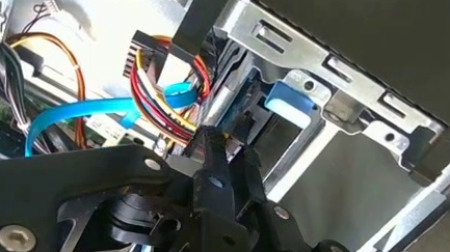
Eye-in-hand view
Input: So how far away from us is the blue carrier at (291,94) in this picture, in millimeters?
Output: 142 mm.
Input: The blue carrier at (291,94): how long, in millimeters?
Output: 18 mm.
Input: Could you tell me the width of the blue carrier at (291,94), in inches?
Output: 0.4 in.
